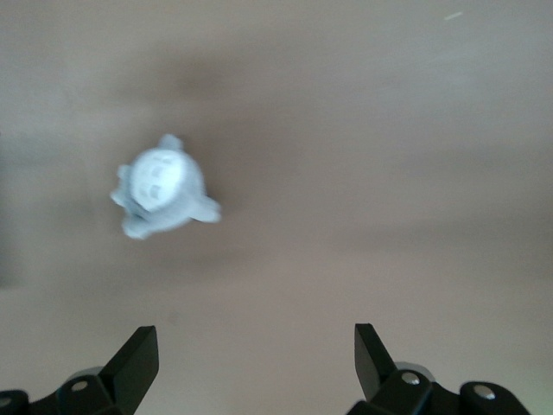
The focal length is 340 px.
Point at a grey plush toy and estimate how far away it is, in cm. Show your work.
Position in the image: (160, 194)
Opposite edges: (138, 155), (176, 227)
Apparent size = √((176 − 138)² + (227 − 155)²) = 81 px
Actual size ≈ 8.0 cm
Depth = focal length × actual size ÷ apparent size = 340 × 8.0 ÷ 81 = 33.6 cm
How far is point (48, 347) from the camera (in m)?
0.459
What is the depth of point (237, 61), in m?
0.366
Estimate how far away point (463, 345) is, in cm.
43.8
